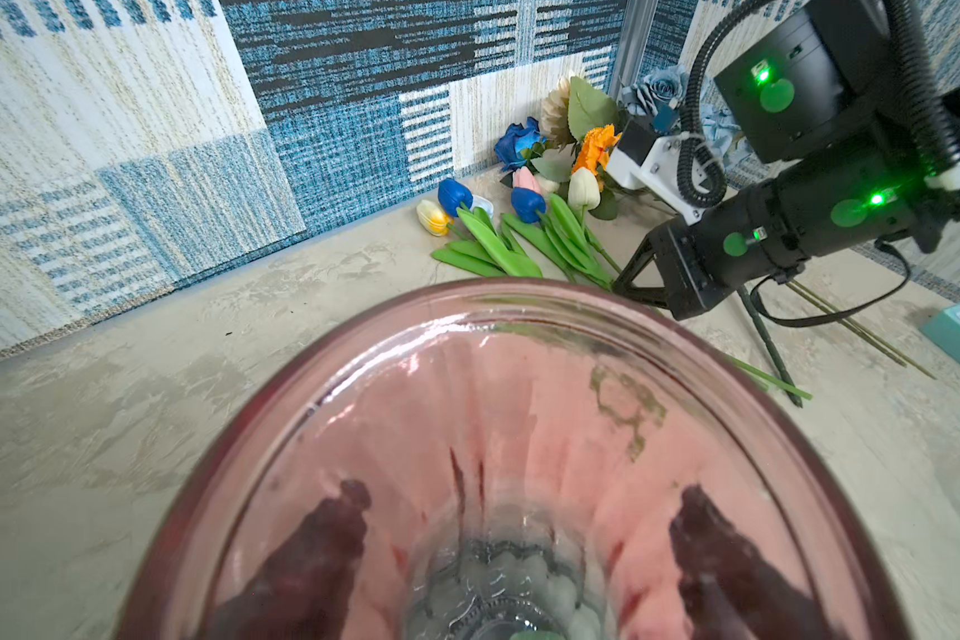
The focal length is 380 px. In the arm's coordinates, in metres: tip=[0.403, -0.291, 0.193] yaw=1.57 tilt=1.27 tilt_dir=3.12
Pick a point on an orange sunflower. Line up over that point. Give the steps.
Orange sunflower: at (595, 147)
Spot straight below the gripper: (494, 623)
Gap right in the image ≈ 0.103 m
Gap up in the image ≈ 0.387 m
Image right, in the arm's axes = (cos(yaw), sin(yaw)) = (cos(1.57), sin(1.57)) = (0.001, 1.000)
Image up, in the arm's axes = (-sin(yaw), cos(yaw)) = (-1.000, 0.001)
Move = gap right × image right + gap up × image up = 0.103 × (0.001, 1.000) + 0.387 × (-1.000, 0.001) = (-0.387, 0.103) m
Target = tip + move = (0.403, -0.291) + (-0.387, 0.103) = (0.016, -0.188) m
Length of the move = √((-0.387)² + 0.103²) = 0.400 m
Lined up before moving (within 0.02 m)? 0.400 ≥ 0.02, so no
